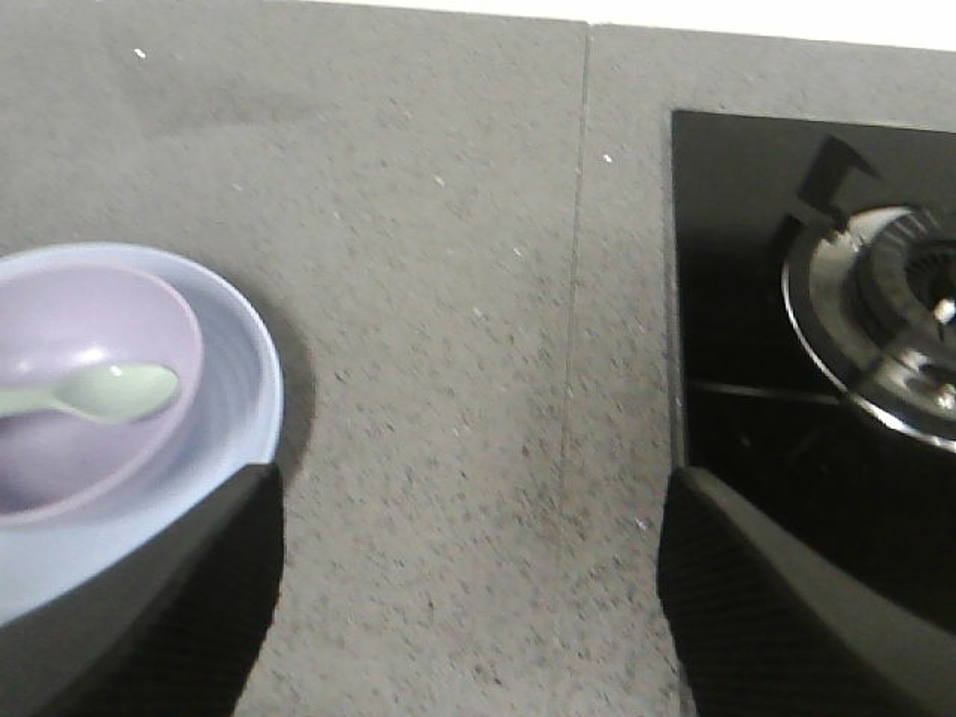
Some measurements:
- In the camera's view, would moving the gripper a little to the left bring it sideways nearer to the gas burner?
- No
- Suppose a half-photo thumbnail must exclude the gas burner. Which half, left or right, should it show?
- Left
